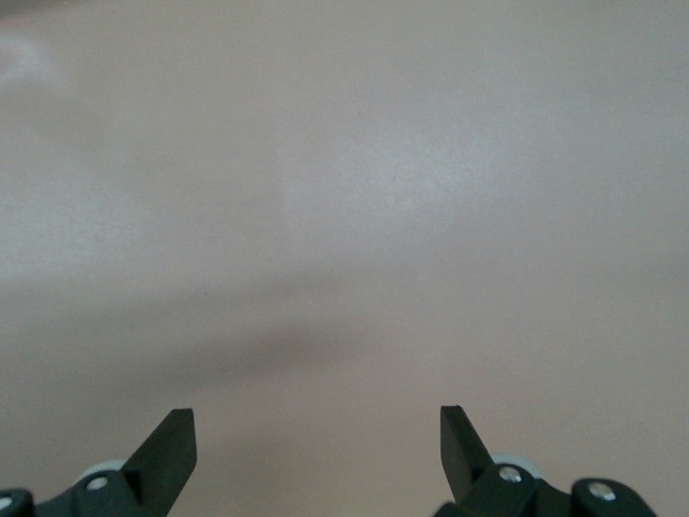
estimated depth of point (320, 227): 576 mm
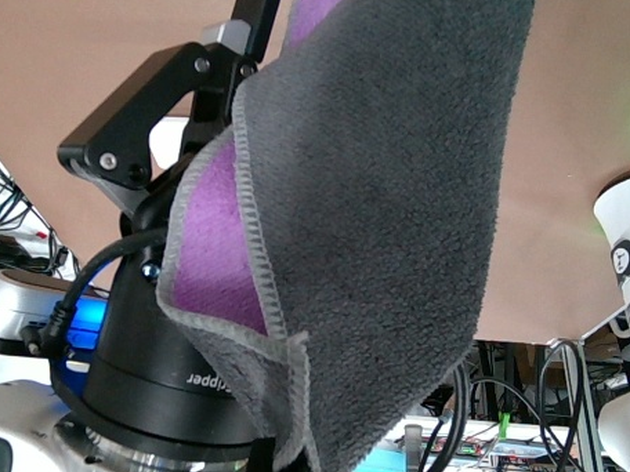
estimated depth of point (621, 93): 634 mm
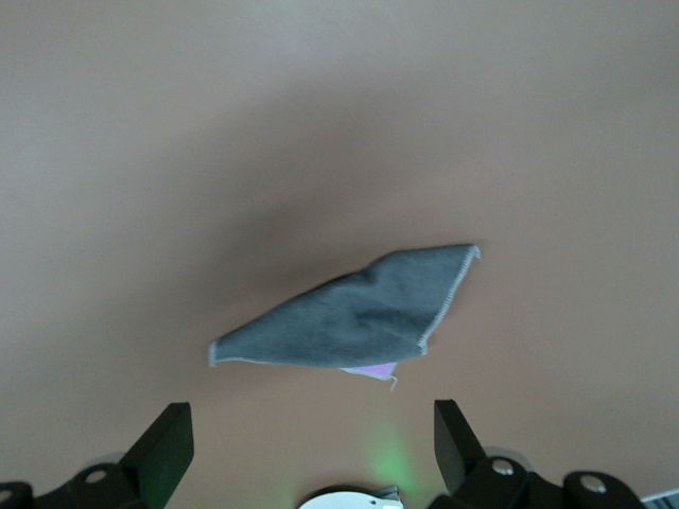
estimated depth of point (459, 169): 379 mm
